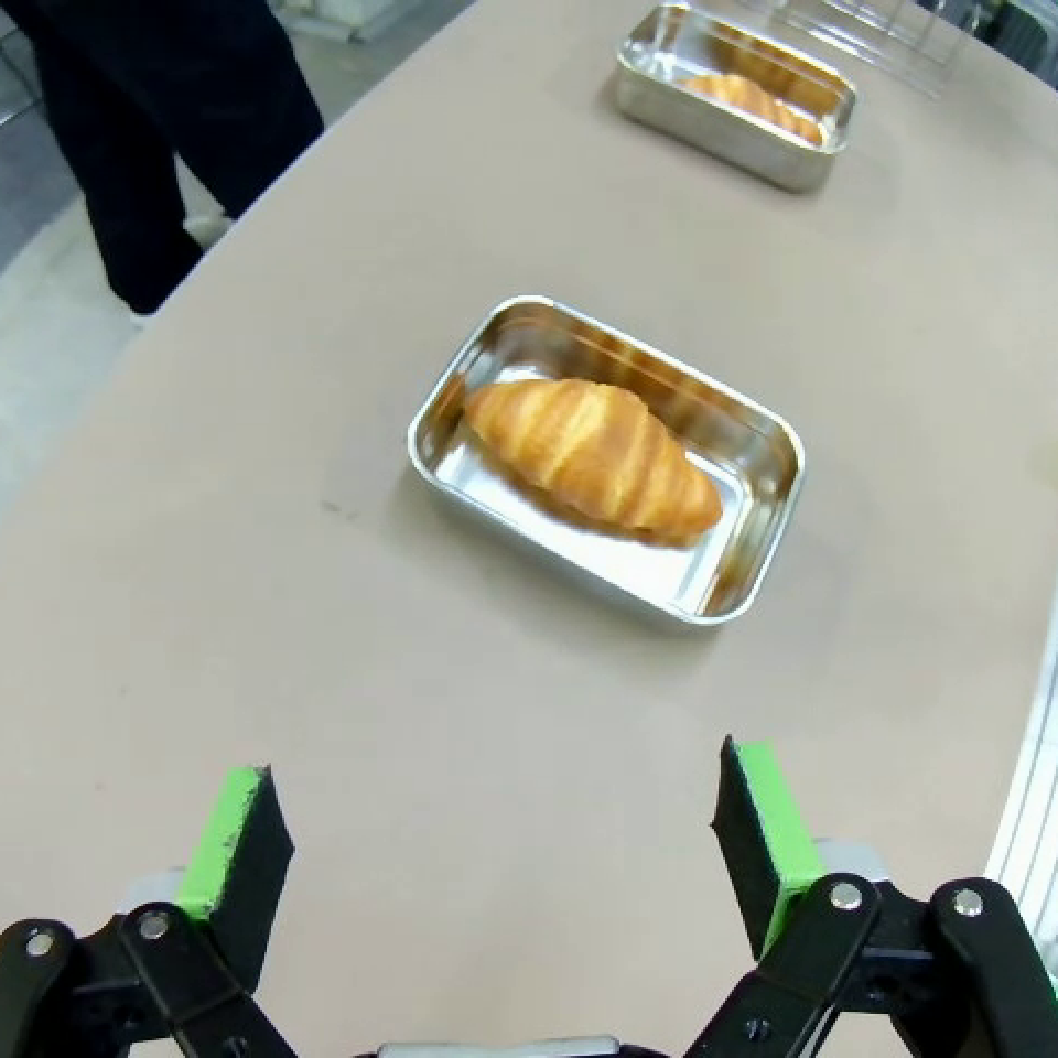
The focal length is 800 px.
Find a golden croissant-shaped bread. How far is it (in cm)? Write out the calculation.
Location: (578, 439)
Opposite edges: (498, 384), (711, 526)
Apparent span = √((711 − 498)² + (526 − 384)²) = 256 px
Physical span ≈ 13.6 cm
Depth = focal length × physical span ÷ apparent span = 800 × 13.6 ÷ 256 = 42.5 cm
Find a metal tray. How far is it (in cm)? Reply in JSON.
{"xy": [706, 583], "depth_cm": 42.0}
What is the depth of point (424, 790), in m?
0.375
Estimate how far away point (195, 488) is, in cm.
42.2
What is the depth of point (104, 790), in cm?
36.1
